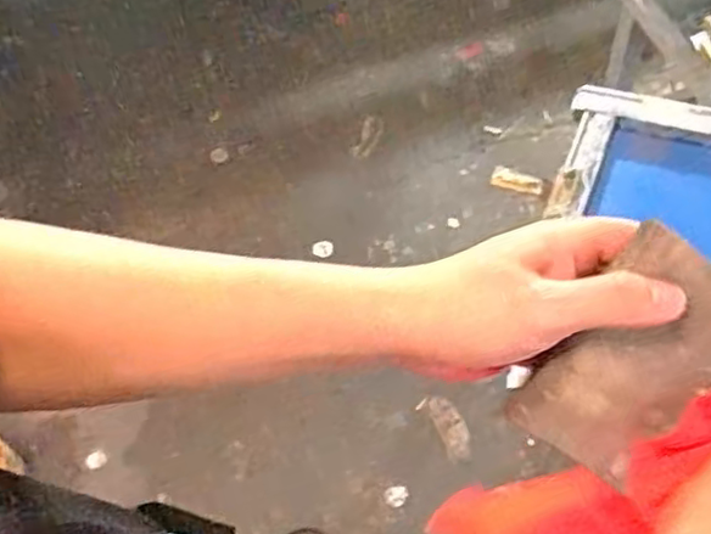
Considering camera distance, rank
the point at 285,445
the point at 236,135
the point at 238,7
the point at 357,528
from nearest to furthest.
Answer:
1. the point at 357,528
2. the point at 285,445
3. the point at 236,135
4. the point at 238,7

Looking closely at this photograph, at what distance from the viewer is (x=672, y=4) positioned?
85.80 inches

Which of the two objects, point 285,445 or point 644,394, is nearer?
point 644,394

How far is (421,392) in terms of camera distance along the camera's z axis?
158.7cm

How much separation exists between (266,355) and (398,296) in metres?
0.069

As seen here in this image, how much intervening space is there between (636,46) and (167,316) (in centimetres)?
143.2

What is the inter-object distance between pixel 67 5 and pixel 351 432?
170.6cm

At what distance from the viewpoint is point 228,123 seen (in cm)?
217.2

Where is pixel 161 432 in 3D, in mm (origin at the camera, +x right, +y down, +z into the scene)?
(-398, 342, 1634)

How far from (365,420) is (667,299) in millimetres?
1278

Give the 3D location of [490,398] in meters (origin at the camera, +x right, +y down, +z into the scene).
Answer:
(0.269, 0.264, 1.553)

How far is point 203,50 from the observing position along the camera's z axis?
2.411 m

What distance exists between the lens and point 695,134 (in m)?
0.932

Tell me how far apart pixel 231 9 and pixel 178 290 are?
90.87 inches

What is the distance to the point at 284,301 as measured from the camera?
363 mm

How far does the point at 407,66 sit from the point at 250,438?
3.823ft

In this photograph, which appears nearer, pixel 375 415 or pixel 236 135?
pixel 375 415

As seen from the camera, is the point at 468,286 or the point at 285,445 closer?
the point at 468,286

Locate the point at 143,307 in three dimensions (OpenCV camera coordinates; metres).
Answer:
(-0.094, 0.019, 0.359)

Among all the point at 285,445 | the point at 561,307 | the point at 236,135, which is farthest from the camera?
the point at 236,135

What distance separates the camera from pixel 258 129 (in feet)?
7.032

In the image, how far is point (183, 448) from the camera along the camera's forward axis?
5.250 feet

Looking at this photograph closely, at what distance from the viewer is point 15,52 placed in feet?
7.807
